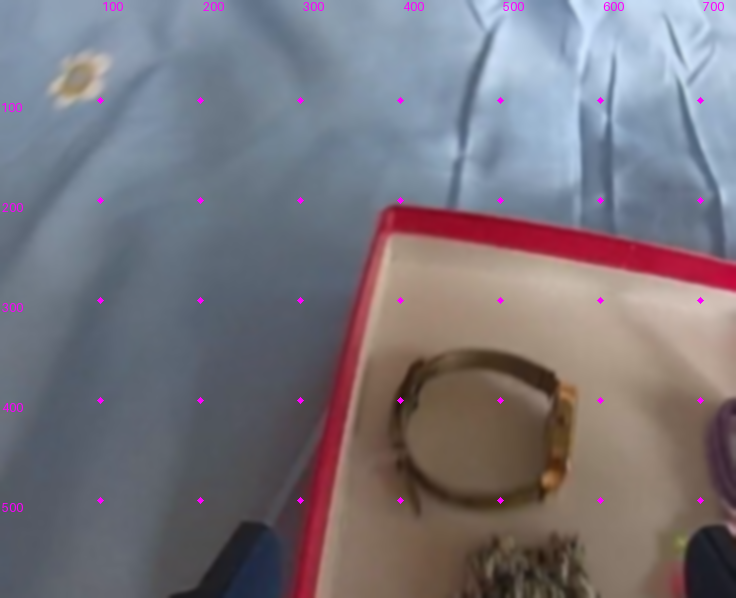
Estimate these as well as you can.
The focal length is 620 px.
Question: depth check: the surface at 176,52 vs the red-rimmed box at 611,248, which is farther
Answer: surface at 176,52

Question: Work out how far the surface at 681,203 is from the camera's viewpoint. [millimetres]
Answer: 283

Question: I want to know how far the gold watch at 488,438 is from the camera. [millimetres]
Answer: 196

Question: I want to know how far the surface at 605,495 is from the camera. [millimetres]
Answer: 183

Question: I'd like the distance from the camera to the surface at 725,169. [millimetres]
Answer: 294

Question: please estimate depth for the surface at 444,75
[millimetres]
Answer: 337

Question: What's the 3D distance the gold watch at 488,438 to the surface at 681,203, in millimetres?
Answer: 176

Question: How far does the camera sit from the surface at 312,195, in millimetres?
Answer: 298

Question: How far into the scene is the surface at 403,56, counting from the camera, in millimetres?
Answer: 340

